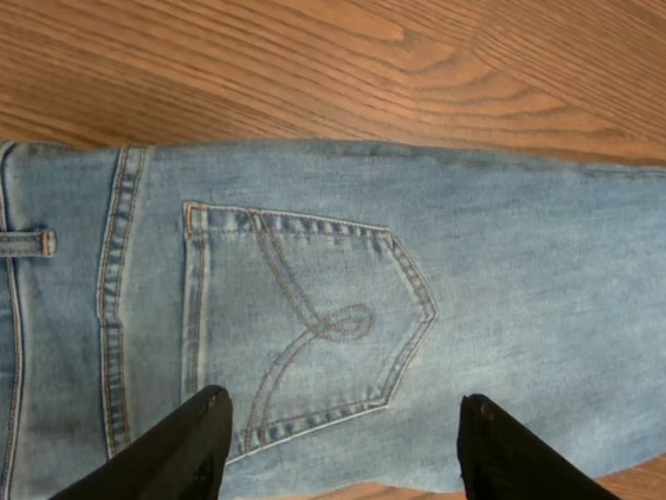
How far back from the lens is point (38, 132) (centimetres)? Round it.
24 centimetres
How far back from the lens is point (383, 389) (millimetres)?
289 millimetres
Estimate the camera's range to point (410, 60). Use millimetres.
288 millimetres
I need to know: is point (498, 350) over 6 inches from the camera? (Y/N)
Y
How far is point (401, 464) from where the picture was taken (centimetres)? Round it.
30 centimetres
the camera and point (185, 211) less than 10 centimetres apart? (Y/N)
N
